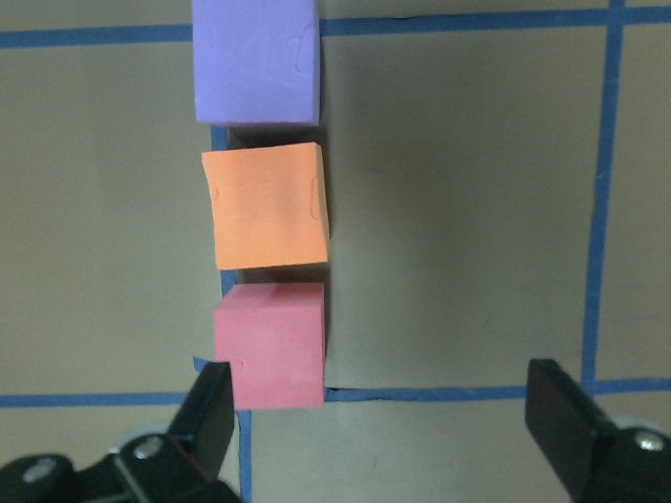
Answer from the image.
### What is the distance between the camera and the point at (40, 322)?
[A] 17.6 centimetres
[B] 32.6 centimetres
[B] 32.6 centimetres

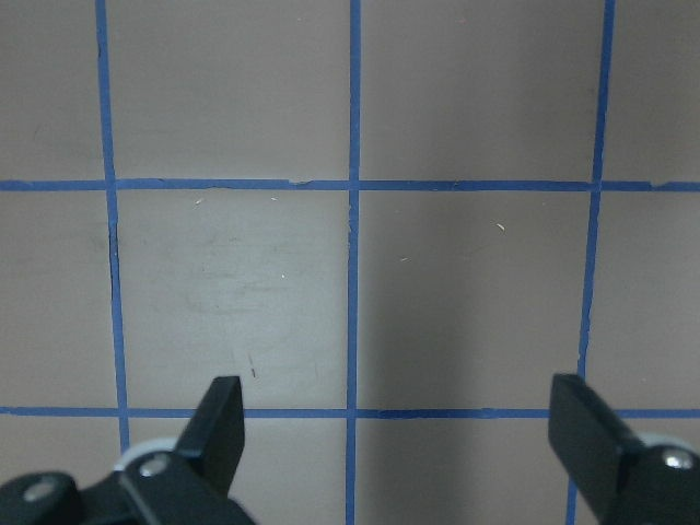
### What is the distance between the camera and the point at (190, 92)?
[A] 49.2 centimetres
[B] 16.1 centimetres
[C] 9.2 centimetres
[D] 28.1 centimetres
[A] 49.2 centimetres

